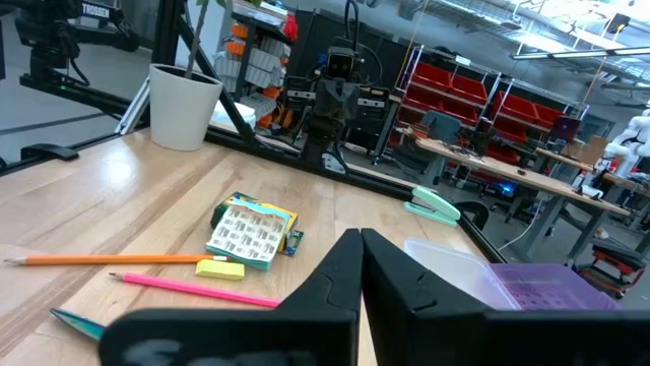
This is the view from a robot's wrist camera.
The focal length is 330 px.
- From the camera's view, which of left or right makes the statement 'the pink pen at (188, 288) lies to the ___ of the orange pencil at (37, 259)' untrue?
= left
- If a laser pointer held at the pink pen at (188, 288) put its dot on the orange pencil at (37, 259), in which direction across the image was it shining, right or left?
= left
